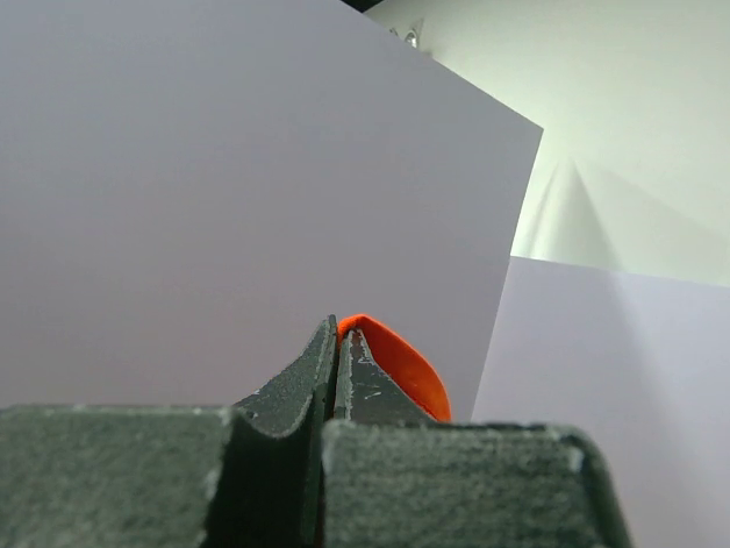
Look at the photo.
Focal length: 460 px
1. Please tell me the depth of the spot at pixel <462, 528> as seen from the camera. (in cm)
2.9 centimeters
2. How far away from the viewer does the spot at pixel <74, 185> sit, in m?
0.627 meters
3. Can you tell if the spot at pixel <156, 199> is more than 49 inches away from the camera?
no
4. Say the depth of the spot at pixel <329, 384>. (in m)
0.094 meters
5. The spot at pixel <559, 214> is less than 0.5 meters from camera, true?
no
